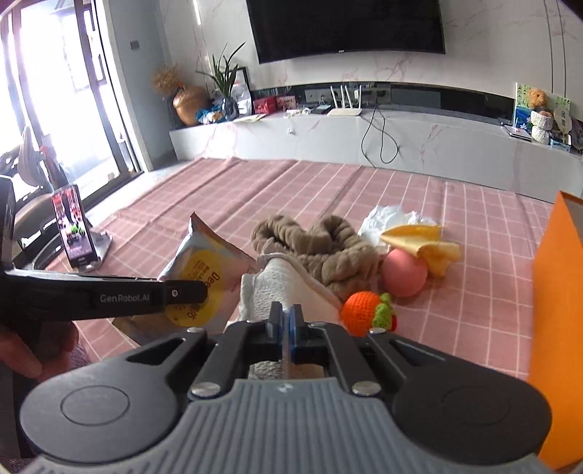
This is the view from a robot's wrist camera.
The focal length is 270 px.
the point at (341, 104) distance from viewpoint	161.4 centimetres
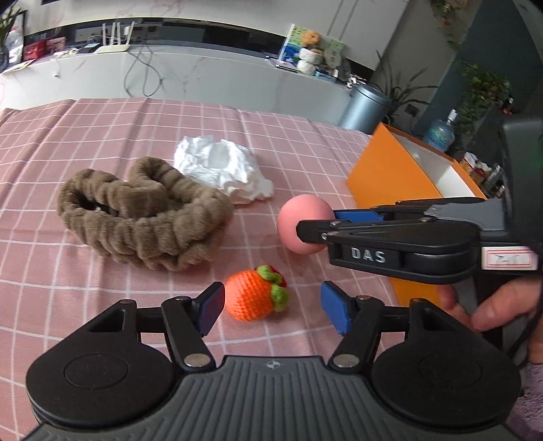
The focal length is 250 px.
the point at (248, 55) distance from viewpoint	136.4 centimetres
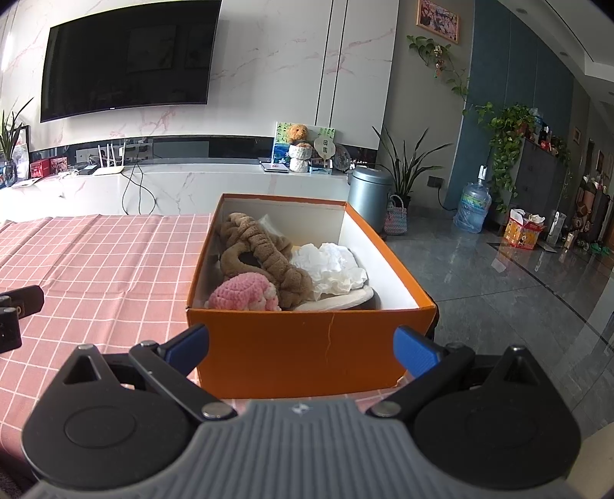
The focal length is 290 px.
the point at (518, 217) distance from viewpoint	193.1 centimetres
